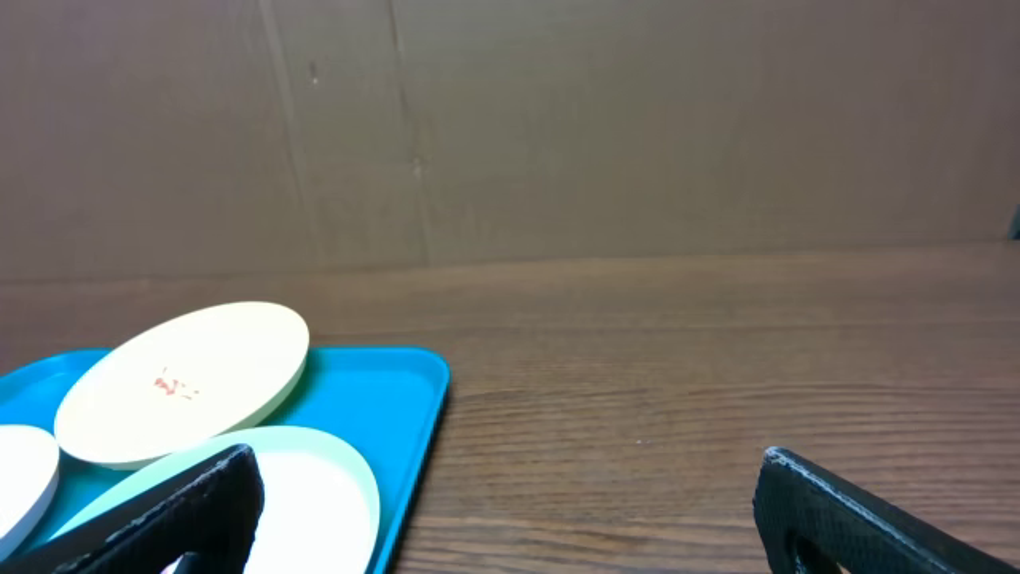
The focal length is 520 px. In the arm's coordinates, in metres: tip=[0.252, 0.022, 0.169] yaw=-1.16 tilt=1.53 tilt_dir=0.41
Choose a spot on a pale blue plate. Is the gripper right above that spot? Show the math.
Pale blue plate: pixel (311, 487)
Where the gripper would land: below the picture
Offset right in the picture ≈ -0.139 m
Offset up in the picture ≈ 0.164 m
Picture right, in the arm's axes = (cos(yaw), sin(yaw)) = (cos(-1.16), sin(-1.16)) = (0.399, -0.917)
Picture up, in the arm's axes = (-sin(yaw), cos(yaw)) = (0.917, 0.399)
Move = offset right × picture right + offset up × picture up = -0.139 × (0.399, -0.917) + 0.164 × (0.917, 0.399) = (0.095, 0.193) m
New position = tip + move = (0.252, 0.022) + (0.095, 0.193) = (0.347, 0.215) m
Distance to move = √(0.095² + 0.193²) = 0.215 m
Lined up (within 0.02 m)? 0.215 ≥ 0.02, so no
